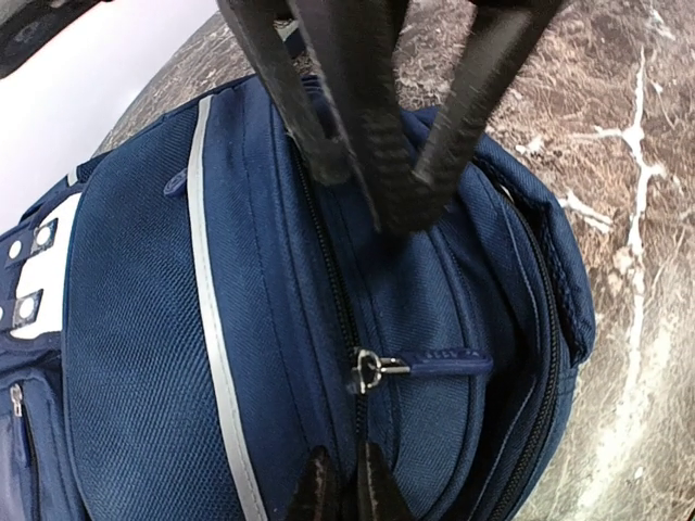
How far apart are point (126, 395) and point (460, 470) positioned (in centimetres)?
12.3

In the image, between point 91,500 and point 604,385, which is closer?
point 91,500

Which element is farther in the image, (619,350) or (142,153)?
(142,153)

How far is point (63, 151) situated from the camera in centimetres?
44.1

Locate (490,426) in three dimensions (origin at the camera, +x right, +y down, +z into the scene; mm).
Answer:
(50, 54, 107)

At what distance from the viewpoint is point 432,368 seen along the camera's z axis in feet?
0.354

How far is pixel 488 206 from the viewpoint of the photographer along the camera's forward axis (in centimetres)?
11.9

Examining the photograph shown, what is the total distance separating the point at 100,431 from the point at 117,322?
0.046m

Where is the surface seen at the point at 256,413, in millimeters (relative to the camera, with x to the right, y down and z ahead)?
(-25, 46, 106)

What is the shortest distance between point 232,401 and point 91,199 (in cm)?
14.8

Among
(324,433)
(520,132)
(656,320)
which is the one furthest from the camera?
(520,132)

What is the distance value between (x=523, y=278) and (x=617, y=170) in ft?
0.413

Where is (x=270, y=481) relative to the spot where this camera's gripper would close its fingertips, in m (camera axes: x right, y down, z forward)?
(-0.023, 0.012, 0.006)

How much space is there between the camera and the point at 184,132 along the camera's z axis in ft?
0.571

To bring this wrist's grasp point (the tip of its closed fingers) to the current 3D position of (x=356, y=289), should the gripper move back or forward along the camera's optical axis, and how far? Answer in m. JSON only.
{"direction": "forward", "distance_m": 0.030}

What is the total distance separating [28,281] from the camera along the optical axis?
7.29 inches

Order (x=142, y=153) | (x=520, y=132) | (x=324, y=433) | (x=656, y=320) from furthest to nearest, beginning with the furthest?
(x=520, y=132) > (x=142, y=153) > (x=656, y=320) > (x=324, y=433)

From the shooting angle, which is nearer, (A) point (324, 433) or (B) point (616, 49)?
(A) point (324, 433)

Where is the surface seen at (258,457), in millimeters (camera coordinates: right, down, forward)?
(-24, 59, 101)

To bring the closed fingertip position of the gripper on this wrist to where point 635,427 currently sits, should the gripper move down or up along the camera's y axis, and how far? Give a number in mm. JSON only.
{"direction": "down", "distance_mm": 21}

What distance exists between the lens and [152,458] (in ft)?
0.358

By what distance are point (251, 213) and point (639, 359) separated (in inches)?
7.25

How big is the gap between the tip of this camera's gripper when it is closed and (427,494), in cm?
3.4

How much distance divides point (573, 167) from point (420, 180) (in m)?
0.156

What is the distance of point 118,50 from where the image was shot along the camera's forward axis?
1.434 ft

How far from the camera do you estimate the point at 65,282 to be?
15.5 cm

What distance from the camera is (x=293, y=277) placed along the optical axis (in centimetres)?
11.6
